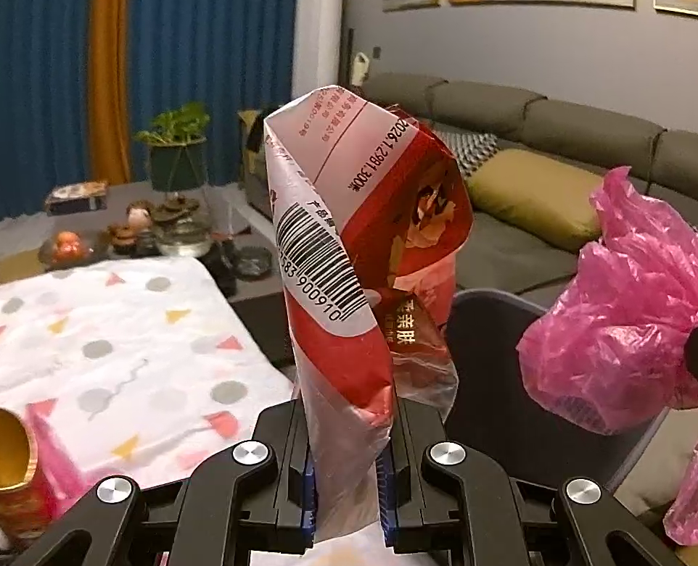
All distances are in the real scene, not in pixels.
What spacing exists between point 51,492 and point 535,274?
127.6cm

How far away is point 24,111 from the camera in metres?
2.212

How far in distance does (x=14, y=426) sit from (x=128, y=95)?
308.2 centimetres

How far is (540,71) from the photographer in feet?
6.023

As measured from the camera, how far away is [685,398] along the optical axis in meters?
0.120

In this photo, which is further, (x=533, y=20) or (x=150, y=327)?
(x=533, y=20)

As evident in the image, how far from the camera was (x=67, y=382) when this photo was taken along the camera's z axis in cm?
33.3

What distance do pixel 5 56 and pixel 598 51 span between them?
11.340 ft

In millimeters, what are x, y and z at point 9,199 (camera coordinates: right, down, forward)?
(-2370, -549, 2376)

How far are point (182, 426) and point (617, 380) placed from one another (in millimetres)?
296

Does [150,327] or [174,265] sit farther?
[174,265]

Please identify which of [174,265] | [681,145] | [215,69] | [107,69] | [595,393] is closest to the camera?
[595,393]

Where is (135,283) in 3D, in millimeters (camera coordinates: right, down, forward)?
(-267, 2, 509)

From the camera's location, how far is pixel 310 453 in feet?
0.278

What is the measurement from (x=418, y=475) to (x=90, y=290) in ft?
1.704

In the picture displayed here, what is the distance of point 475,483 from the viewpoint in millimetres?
70

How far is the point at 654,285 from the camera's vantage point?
0.427ft

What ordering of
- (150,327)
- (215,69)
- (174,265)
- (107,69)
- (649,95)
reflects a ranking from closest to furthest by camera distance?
(150,327), (174,265), (649,95), (107,69), (215,69)

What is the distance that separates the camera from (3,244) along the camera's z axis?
205.6 cm

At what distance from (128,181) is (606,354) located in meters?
3.259

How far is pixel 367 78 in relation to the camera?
3007 mm

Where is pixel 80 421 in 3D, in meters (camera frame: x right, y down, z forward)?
(-0.216, 0.114, 0.296)

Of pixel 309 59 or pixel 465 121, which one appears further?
pixel 309 59
